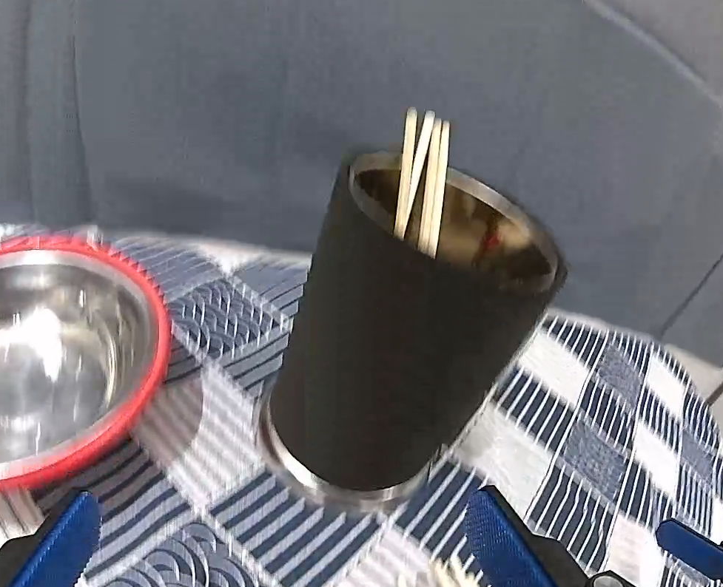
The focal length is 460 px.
(1) camera distance: the spot at pixel (355, 226) less than the spot at pixel (204, 345)? Yes or no?
Solution: yes
(2) Find the real distance, not the image one, between the spot at pixel (204, 345) and the spot at pixel (362, 565).
Solution: That's roughly 0.177m.
(3) Estimate the camera's range to the spot at pixel (167, 233).
Solution: Roughly 0.368m from the viewpoint.
(4) The spot at pixel (362, 313) is how far from the spot at pixel (656, 219)?
Solution: That's roughly 0.413m.
(5) From this vantage point, how far off is the spot at pixel (362, 313)?
Solution: 0.175m.
